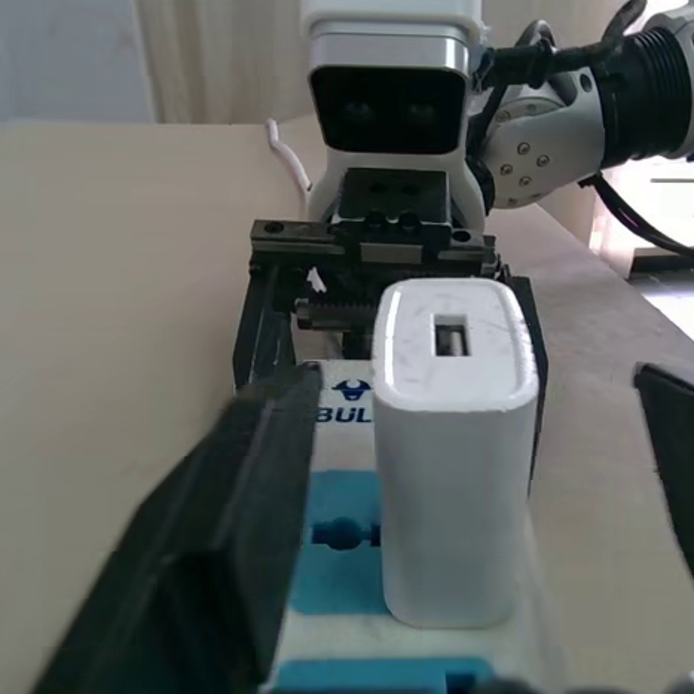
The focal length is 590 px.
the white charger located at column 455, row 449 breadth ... 2.5 cm.
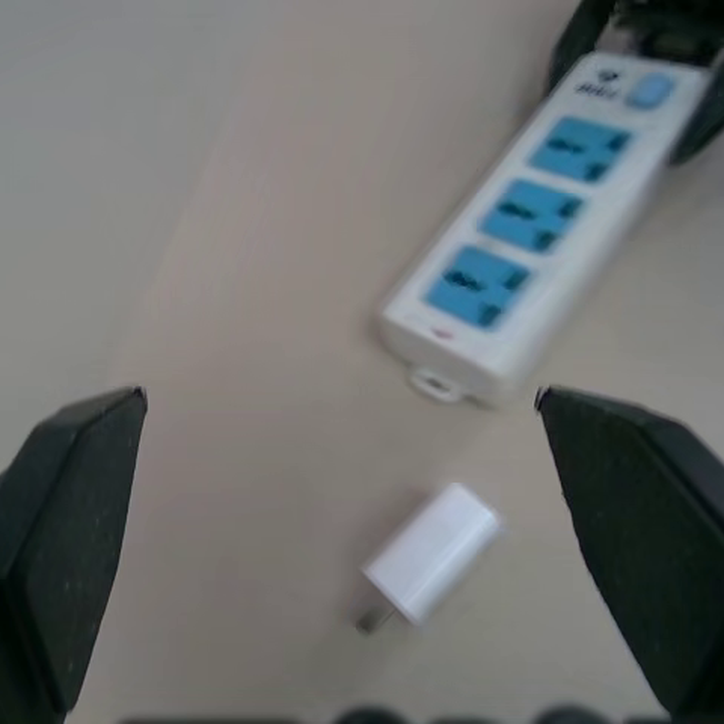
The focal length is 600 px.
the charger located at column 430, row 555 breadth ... 2.4 cm.
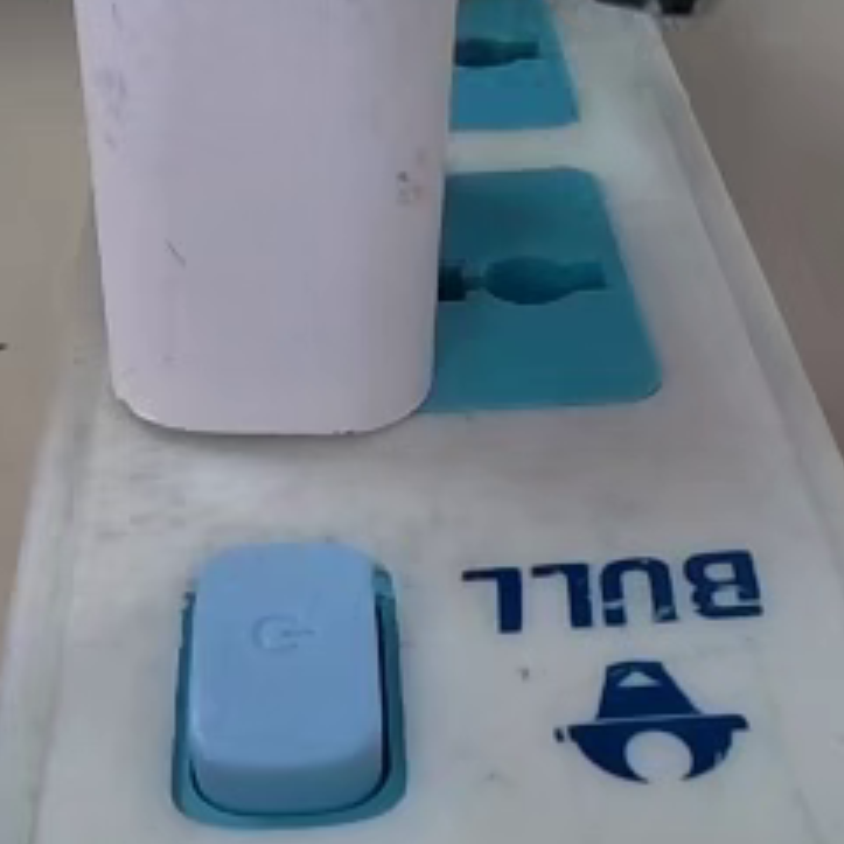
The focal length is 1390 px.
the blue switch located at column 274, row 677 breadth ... 1.2 cm.
